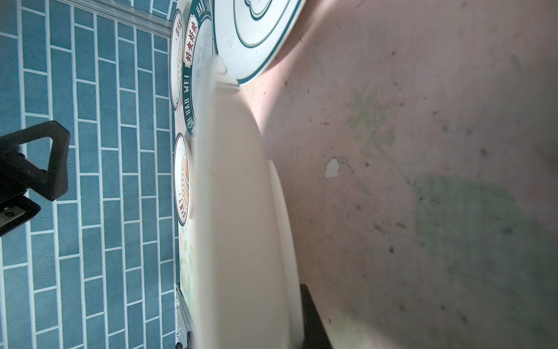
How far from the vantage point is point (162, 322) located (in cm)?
59.8

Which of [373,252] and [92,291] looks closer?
[373,252]

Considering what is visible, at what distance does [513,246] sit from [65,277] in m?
0.751

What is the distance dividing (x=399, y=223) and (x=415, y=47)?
0.068m

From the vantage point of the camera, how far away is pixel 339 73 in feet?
0.359

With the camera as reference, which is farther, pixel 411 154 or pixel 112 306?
pixel 112 306

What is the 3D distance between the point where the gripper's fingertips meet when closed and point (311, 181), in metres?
0.063

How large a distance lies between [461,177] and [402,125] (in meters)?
0.028

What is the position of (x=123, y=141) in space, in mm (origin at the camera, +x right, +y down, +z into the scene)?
(-434, -99, 537)

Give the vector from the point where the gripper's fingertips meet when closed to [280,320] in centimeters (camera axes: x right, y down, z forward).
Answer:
(-0.1, -0.5, -2.6)

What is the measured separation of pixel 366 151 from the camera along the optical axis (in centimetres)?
9.8

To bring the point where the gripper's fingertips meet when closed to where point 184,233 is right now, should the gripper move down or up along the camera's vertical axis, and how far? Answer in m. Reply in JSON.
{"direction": "down", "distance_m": 0.073}

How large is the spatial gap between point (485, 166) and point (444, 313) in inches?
2.06

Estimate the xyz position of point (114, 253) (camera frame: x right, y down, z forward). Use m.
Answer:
(-0.451, 0.185, 0.529)

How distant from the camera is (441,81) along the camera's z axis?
73 mm

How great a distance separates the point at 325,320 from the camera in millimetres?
121

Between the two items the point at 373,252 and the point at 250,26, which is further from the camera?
the point at 250,26

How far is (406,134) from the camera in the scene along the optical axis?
8.3cm

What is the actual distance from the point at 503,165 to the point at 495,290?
3.8 cm

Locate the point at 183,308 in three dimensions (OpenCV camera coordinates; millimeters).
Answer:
(-257, 315, 514)

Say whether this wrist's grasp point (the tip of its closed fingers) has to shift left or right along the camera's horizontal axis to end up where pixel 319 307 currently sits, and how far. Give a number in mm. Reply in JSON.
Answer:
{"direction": "right", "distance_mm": 24}

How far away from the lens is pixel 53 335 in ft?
1.516

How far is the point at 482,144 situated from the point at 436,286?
0.051m

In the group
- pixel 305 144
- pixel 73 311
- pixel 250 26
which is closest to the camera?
pixel 305 144

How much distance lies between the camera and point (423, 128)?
3.08 inches

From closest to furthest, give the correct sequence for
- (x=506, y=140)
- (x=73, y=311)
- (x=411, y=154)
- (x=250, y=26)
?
(x=506, y=140), (x=411, y=154), (x=250, y=26), (x=73, y=311)

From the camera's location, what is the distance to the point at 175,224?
24.28 inches
